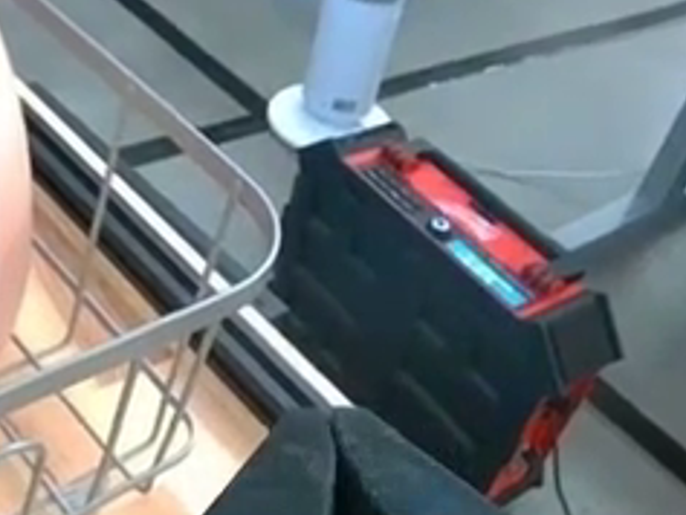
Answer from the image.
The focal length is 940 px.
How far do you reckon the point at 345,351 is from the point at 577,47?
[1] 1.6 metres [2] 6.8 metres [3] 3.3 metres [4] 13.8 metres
1
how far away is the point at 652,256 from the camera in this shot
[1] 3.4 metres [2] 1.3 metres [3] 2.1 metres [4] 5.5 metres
3
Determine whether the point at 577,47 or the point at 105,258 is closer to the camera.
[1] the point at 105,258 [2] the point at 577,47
1
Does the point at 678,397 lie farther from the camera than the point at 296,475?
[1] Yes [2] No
1
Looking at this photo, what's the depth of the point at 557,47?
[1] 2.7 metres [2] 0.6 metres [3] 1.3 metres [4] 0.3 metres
1
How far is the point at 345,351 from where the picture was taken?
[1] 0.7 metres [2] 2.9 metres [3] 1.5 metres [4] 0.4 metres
3
